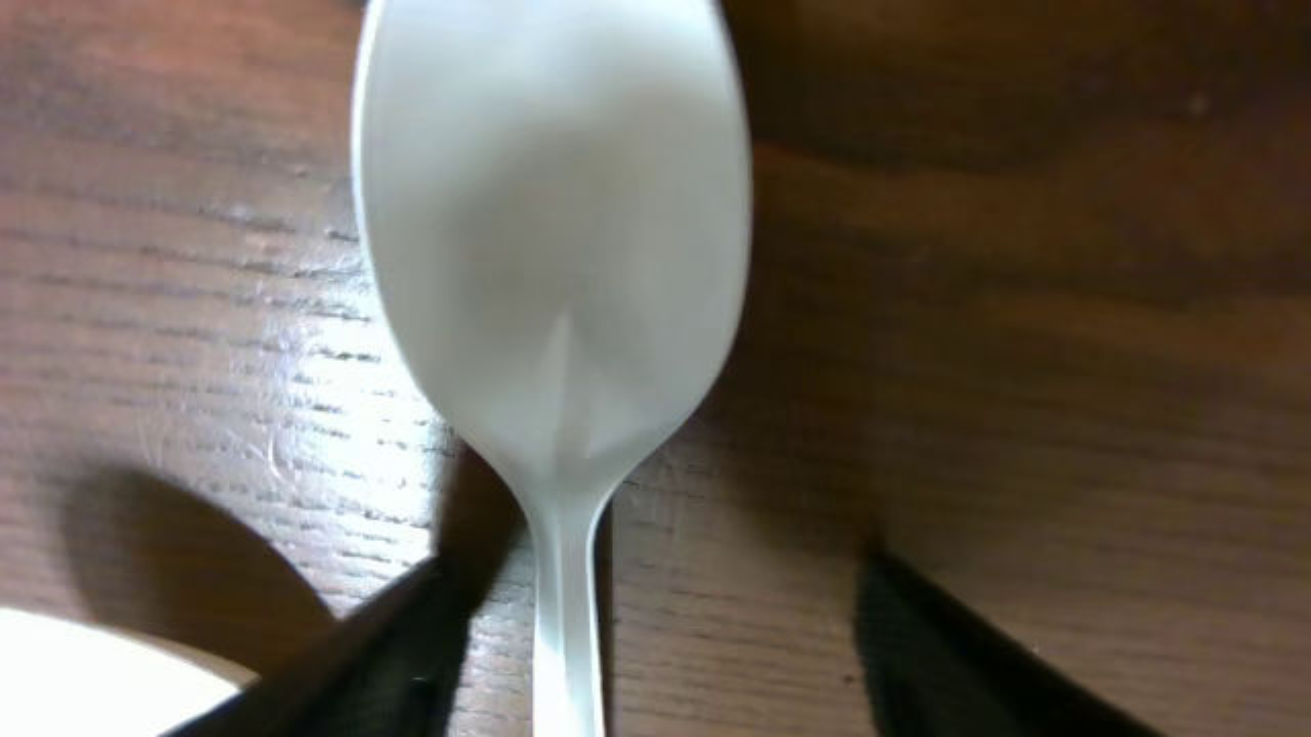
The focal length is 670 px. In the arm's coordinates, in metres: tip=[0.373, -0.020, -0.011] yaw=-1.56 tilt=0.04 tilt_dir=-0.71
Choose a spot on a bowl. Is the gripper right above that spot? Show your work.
Bowl: pixel (93, 686)
Spot straight below the gripper: (647, 597)
Error right in the picture: about -0.082 m
Error up in the picture: about -0.013 m
Picture right, in the arm's axes = (cos(yaw), sin(yaw)) = (cos(-1.56), sin(-1.56)) = (0.011, -1.000)
Picture up, in the arm's axes = (-sin(yaw), cos(yaw)) = (1.000, 0.011)
Move = error right * picture right + error up * picture up = -0.082 * (0.011, -1.000) + (-0.013) * (1.000, 0.011) = (-0.014, 0.082) m
Target = tip + move = (0.373, -0.020) + (-0.014, 0.082) = (0.359, 0.062) m
Length of the move = sqrt((-0.014)^2 + 0.082^2) = 0.083 m
Lined up (within 0.02 m)? 0.083 >= 0.02, so no
